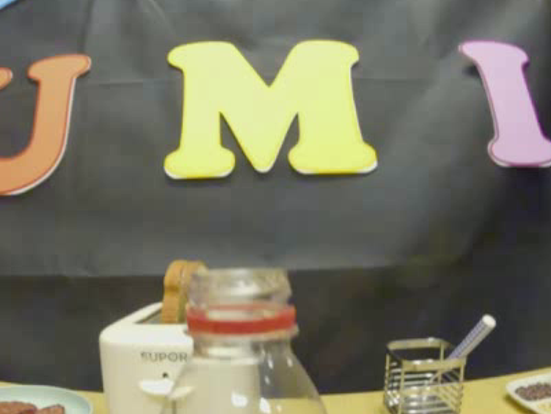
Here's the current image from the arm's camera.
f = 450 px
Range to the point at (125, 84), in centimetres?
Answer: 72.3 cm.
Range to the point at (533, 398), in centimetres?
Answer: 42.5 cm.
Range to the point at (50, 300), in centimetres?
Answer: 62.9 cm.
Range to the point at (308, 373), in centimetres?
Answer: 62.6 cm.
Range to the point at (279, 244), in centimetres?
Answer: 66.6 cm.
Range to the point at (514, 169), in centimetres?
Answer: 72.5 cm.
